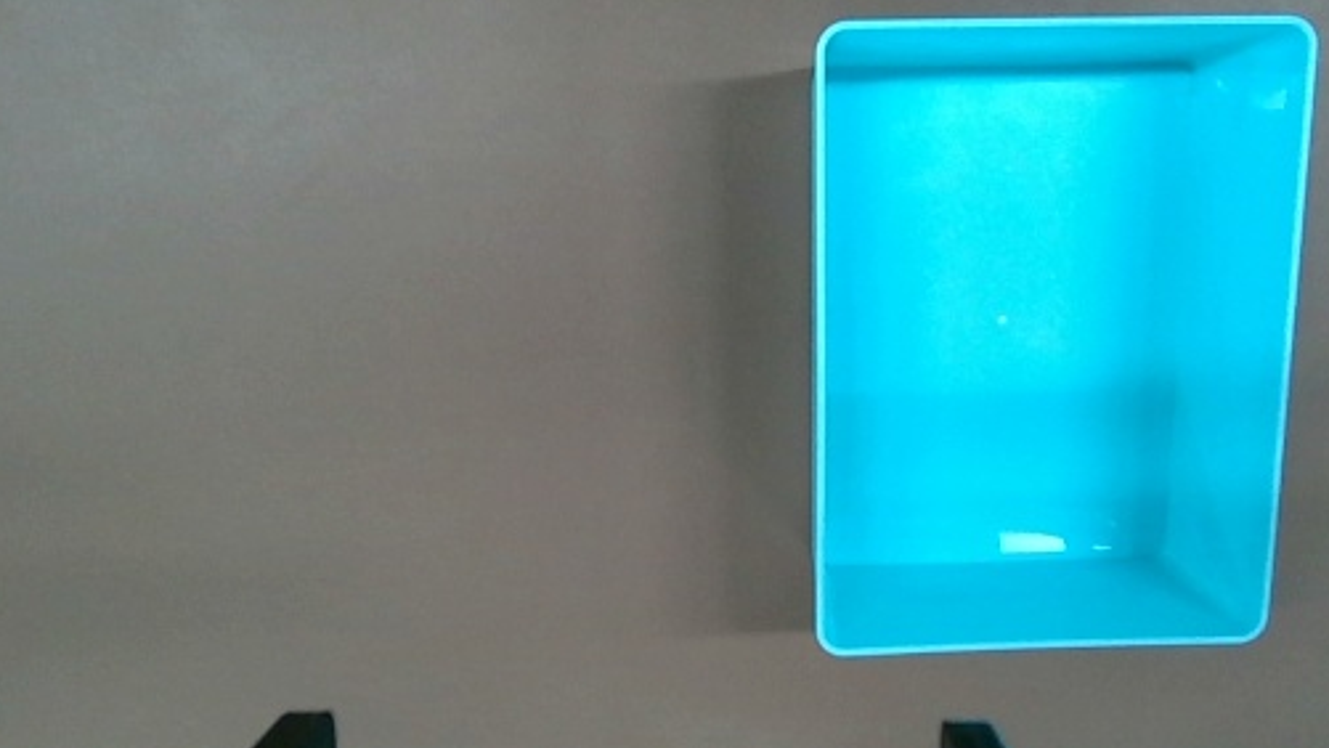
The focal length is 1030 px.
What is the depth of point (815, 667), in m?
0.647
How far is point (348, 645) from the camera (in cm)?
63.8
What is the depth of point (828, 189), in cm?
59.0
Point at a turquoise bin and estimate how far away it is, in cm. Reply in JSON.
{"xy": [1059, 202], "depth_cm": 59.4}
